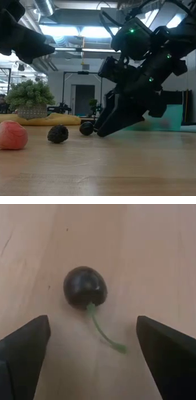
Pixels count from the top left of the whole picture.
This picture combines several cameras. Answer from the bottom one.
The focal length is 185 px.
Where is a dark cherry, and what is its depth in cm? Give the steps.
Pixel: (85, 287)
Endpoints: (64, 293), (104, 281)
Apparent size = √((104 − 64)² + (293 − 281)²) = 42 px
Actual size ≈ 2.3 cm
Depth = focal length × actual size / apparent size = 185 × 2.3 / 42 = 10.1 cm
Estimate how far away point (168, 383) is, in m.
0.07
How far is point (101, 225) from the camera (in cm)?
13.7
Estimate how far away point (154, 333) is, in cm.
8.5
